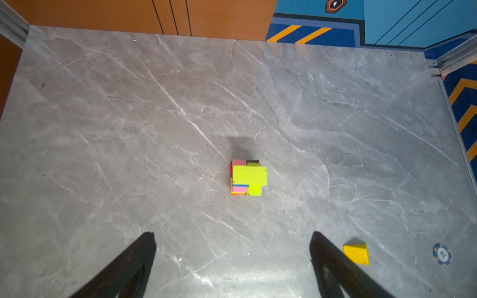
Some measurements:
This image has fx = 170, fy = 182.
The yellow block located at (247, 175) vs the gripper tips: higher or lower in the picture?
In the picture, the yellow block located at (247, 175) appears higher than the gripper tips.
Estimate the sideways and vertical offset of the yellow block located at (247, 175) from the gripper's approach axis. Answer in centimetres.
The gripper should go 2.9 cm to the right and 8.4 cm down.
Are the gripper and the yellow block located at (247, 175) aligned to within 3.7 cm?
Nope
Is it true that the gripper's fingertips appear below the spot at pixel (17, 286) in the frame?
Nope.
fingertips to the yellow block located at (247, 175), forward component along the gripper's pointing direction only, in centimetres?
17.6 cm along the approach axis.
